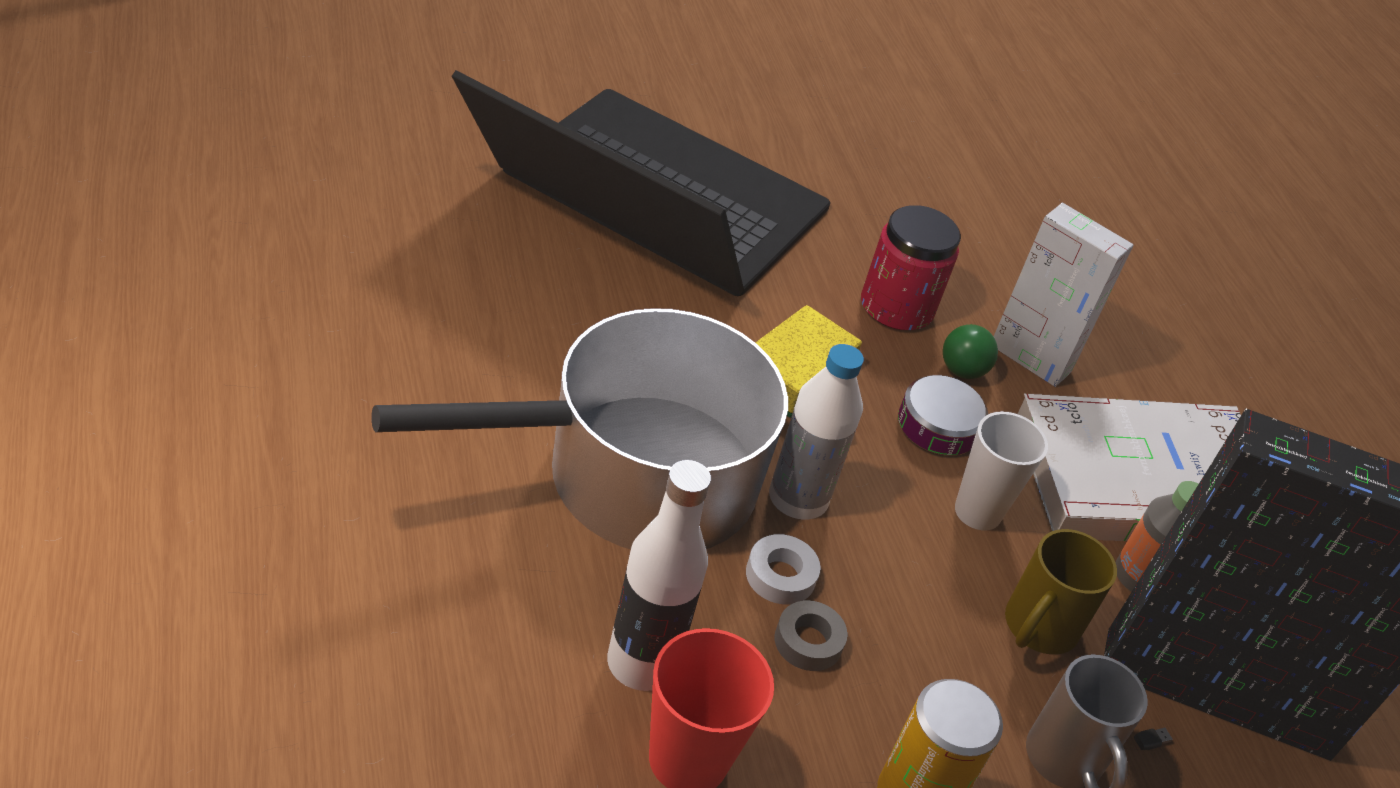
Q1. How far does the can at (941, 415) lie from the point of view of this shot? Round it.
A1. 1.4 m

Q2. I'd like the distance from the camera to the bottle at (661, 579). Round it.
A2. 1.1 m

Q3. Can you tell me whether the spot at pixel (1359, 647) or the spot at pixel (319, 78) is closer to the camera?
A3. the spot at pixel (1359, 647)

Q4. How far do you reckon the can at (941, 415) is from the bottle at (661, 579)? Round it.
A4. 0.4 m

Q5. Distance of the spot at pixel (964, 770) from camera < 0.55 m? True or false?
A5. false

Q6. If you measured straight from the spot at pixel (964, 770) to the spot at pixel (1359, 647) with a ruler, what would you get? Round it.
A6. 0.4 m

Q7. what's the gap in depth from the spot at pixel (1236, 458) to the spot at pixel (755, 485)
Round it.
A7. 0.2 m

